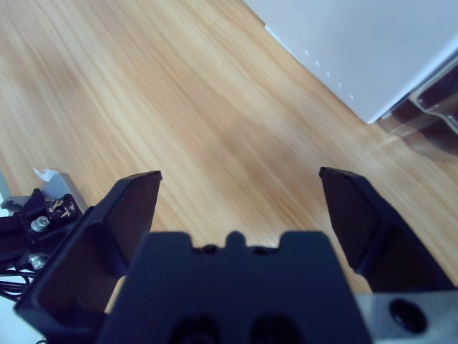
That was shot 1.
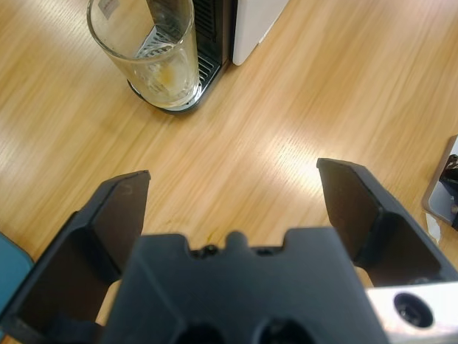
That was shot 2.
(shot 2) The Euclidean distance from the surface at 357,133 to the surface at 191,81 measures 8 inches.
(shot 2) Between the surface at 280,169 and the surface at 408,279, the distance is 8 inches.
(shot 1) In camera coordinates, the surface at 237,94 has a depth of 8 inches.
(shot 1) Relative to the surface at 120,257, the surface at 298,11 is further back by 2 inches.
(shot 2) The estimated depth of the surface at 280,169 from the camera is 10 inches.
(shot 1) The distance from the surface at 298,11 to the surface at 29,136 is 14 inches.
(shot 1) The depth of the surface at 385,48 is 4 inches.
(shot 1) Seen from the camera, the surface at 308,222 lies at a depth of 7 inches.
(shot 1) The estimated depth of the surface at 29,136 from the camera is 11 inches.
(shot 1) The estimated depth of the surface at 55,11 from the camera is 11 inches.
